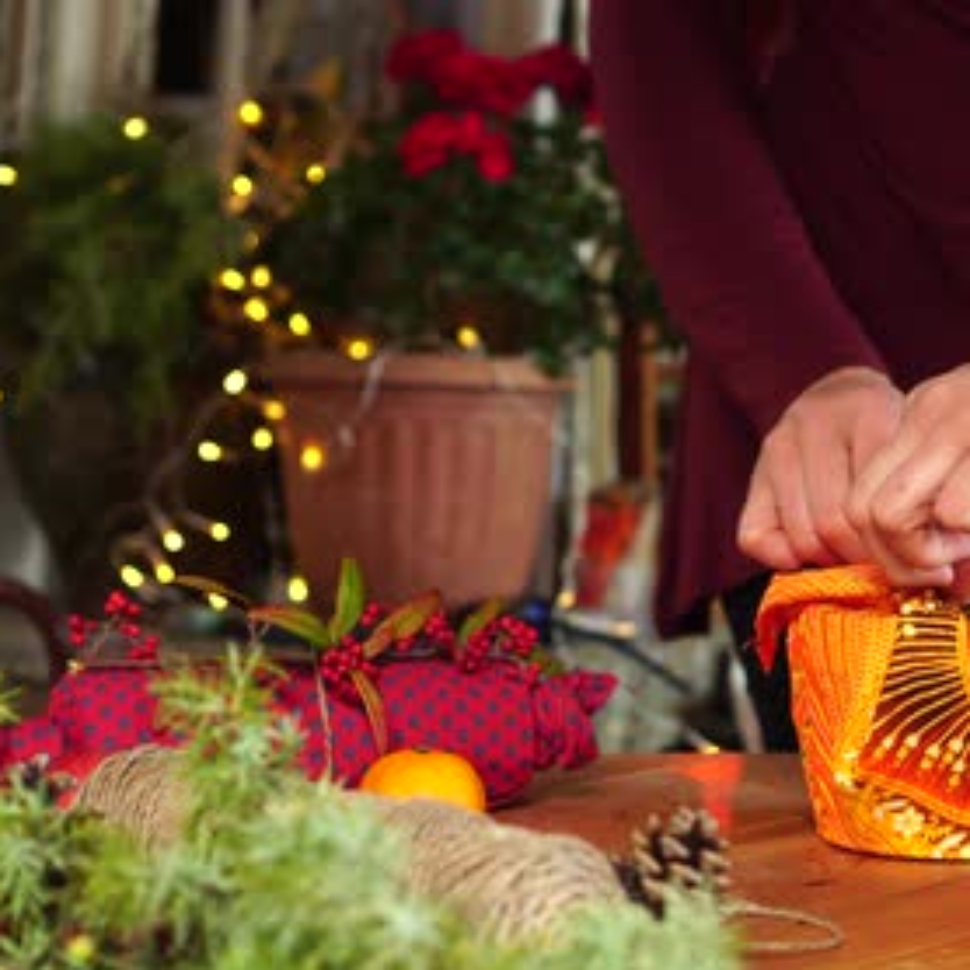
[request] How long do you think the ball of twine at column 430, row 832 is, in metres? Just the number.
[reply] 0.20
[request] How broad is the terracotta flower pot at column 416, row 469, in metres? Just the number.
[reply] 0.23
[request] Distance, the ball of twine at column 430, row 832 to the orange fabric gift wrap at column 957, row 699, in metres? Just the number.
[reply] 0.37
